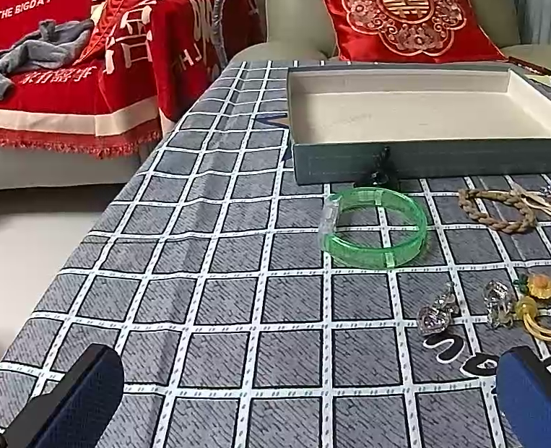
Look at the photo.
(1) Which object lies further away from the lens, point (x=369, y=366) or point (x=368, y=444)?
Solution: Point (x=369, y=366).
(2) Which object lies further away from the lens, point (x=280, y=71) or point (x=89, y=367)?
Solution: Point (x=280, y=71).
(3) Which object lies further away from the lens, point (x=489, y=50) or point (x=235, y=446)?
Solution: Point (x=489, y=50).
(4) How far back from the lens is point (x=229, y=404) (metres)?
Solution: 0.20m.
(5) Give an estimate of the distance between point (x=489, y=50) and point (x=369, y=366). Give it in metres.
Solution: 1.01m.
